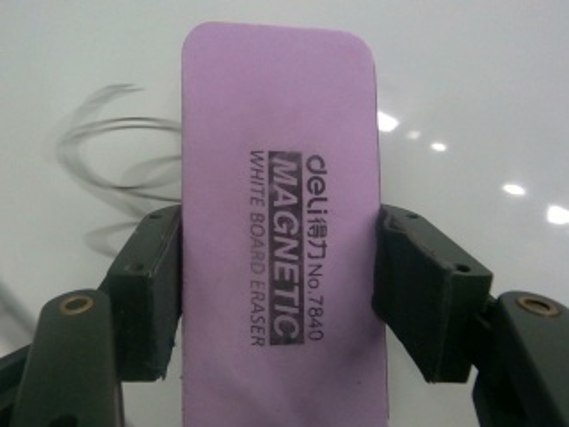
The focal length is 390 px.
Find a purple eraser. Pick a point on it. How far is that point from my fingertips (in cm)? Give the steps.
Where the fingertips would meet: at (275, 235), depth ~ 11.2 cm
Purple eraser: at (285, 351), depth ~ 8.5 cm
Forward = object depth - fingertip depth = 8.5 - 11.2 = -2.7 cm
Right of the fingertips ~ 0.0 cm
Down from the fingertips ~ 2.4 cm
Total distance = sqrt(forward**2 + right**2 + down**2) = sqrt((-2.7)**2 + 0.0**2 + 2.4**2) = 3.6 cm
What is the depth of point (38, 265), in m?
0.16
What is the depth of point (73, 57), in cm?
16.3
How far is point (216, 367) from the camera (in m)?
0.08
